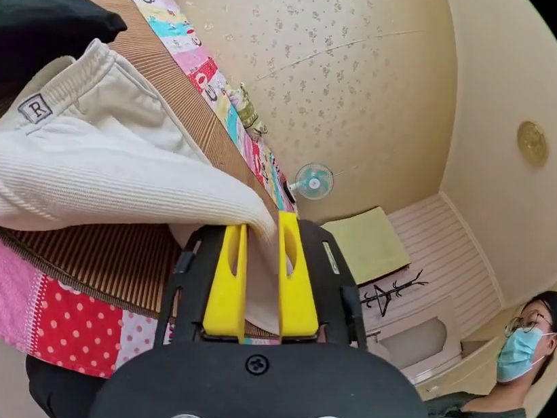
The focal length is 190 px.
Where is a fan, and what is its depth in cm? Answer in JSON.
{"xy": [314, 180], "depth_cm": 201.9}
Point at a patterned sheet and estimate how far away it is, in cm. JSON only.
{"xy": [199, 63], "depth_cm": 98.2}
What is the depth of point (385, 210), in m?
2.985
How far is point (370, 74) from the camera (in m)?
1.451
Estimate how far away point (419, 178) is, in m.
2.481
